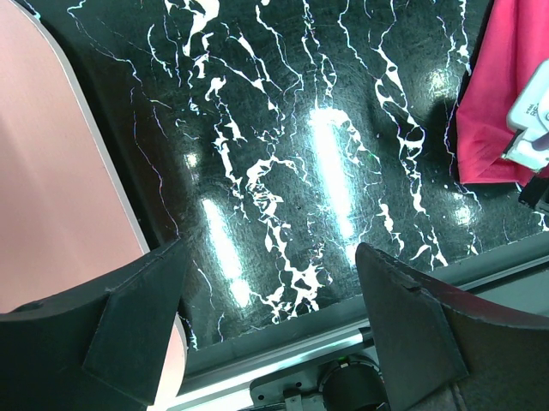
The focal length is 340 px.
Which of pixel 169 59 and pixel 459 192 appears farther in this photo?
pixel 459 192

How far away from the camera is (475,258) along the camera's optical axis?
34.1cm

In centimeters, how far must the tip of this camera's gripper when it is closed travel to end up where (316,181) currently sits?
16.3

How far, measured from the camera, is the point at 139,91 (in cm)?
26.7

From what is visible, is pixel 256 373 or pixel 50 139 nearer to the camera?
pixel 50 139

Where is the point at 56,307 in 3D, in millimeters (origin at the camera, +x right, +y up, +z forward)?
(-49, -22, 73)

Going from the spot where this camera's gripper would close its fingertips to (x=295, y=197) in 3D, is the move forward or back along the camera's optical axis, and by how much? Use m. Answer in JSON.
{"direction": "forward", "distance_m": 0.153}

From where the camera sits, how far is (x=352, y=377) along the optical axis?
31.5 cm

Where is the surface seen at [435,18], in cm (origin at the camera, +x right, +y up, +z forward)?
(13.5, 16.2, 28.0)

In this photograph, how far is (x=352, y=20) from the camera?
273 mm

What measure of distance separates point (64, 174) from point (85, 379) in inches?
8.63

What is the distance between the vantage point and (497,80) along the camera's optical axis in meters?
0.290

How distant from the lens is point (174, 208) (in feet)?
0.958

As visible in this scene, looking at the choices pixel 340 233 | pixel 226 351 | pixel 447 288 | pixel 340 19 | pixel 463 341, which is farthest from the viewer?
pixel 226 351

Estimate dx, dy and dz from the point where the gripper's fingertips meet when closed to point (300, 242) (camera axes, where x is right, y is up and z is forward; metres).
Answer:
(0.025, -0.013, 0.164)

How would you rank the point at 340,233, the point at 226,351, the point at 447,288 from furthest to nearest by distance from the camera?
1. the point at 226,351
2. the point at 340,233
3. the point at 447,288

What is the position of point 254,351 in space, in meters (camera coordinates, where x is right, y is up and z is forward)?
(-0.023, -0.151, 0.352)

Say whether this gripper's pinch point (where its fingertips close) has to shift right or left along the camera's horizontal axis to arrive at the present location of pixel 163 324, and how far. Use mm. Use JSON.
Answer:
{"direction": "left", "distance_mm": 39}

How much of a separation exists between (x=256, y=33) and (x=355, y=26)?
0.082 m

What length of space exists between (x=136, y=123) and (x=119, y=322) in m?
0.223

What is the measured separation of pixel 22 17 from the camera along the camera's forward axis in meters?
0.222

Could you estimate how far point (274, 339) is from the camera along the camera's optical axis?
1.148ft

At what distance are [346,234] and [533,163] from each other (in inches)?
6.13

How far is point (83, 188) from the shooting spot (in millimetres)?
251

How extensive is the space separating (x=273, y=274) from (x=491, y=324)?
262 mm

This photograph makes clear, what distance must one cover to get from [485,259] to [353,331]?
0.156 meters

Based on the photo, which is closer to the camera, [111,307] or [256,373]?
[111,307]
